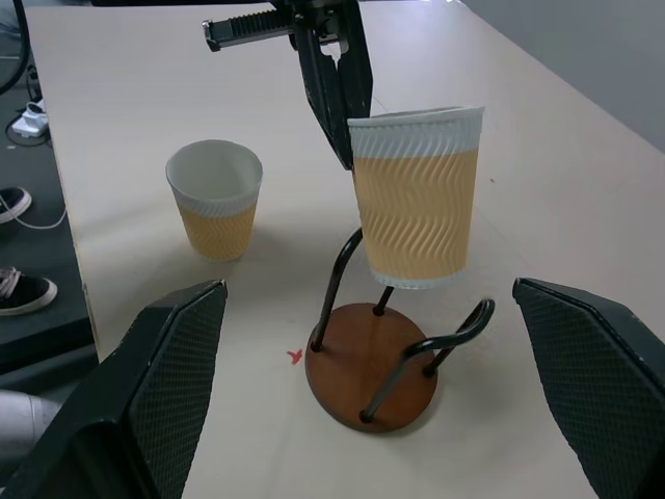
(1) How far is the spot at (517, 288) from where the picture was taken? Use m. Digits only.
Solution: 0.101
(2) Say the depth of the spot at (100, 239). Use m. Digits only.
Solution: 0.359
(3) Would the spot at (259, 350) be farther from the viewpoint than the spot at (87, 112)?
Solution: No
